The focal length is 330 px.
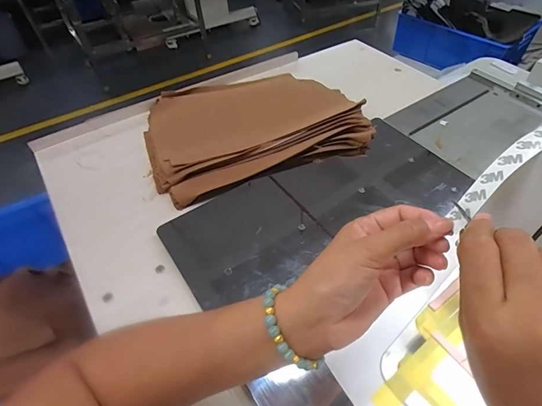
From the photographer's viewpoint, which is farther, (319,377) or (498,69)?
(498,69)

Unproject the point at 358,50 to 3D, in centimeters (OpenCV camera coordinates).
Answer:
(23.1, -39.9, 85.9)

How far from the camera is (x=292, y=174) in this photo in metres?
0.563

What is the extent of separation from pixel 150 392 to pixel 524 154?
325mm

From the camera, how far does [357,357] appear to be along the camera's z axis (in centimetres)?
35.6

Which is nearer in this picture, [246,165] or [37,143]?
[246,165]

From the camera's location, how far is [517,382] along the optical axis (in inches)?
6.11

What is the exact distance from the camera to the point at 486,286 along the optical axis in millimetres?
165

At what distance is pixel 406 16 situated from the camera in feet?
4.407

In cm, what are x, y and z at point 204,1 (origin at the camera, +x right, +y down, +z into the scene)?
(-47.1, -145.5, 244.6)

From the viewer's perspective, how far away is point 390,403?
32.7cm

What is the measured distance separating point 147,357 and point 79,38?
9.023 feet

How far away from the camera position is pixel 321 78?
2.545 feet

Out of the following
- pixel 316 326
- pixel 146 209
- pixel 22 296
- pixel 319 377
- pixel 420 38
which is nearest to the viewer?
pixel 316 326

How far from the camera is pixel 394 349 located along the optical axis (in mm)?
360

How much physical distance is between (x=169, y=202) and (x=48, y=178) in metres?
0.209

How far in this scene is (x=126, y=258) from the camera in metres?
0.473

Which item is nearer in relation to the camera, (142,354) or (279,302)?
(279,302)

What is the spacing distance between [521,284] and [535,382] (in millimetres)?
45

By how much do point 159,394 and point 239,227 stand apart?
24.4cm

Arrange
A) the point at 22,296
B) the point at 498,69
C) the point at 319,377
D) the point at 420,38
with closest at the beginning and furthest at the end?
the point at 319,377 < the point at 22,296 < the point at 498,69 < the point at 420,38

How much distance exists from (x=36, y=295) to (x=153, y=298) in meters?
0.322

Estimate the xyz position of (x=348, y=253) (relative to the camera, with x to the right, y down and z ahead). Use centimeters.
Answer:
(5.4, 3.4, 22.5)
